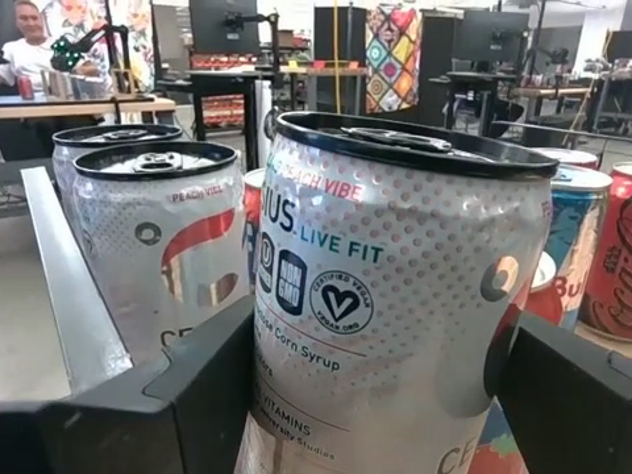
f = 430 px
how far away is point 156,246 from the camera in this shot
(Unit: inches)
5
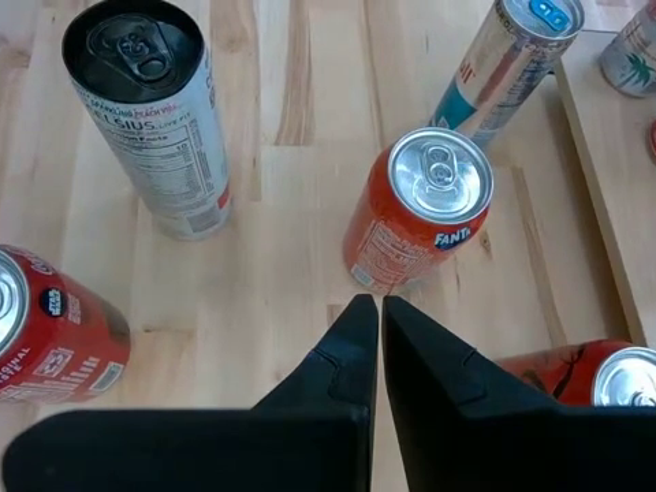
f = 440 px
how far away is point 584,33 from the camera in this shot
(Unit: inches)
15
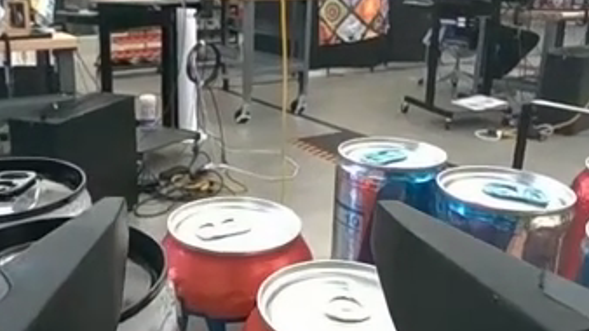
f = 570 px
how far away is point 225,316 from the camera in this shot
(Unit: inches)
8
